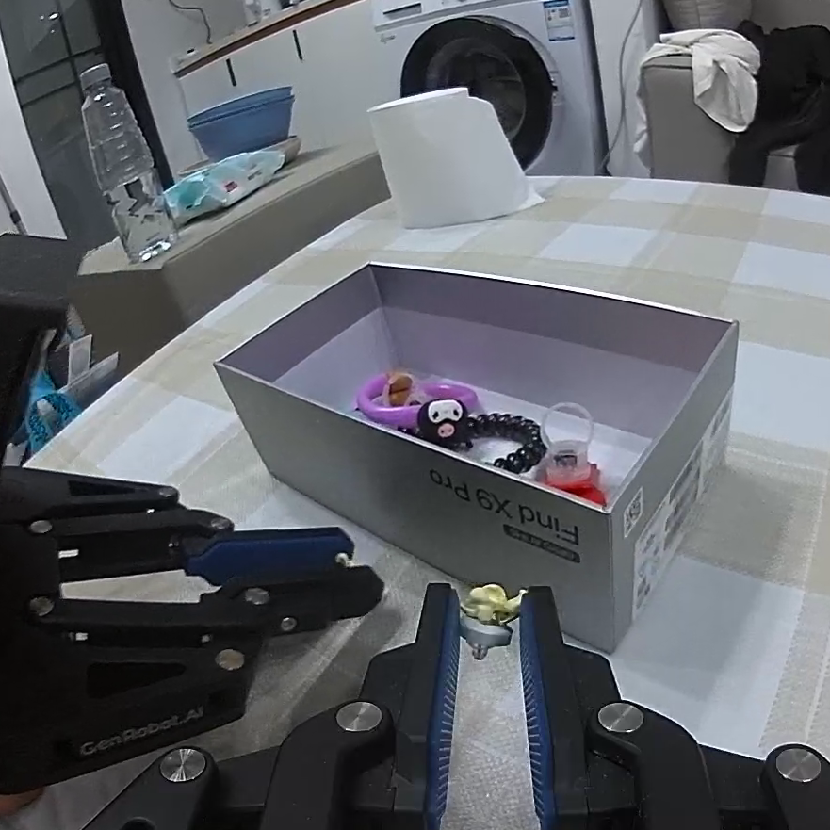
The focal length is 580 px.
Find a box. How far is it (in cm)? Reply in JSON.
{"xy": [521, 525], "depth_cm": 15.1}
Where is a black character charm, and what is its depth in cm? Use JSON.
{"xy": [444, 421], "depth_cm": 23.4}
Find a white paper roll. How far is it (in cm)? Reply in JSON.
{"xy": [446, 162], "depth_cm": 46.2}
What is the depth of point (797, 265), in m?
0.342
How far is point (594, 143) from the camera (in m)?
1.292
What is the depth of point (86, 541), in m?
0.146
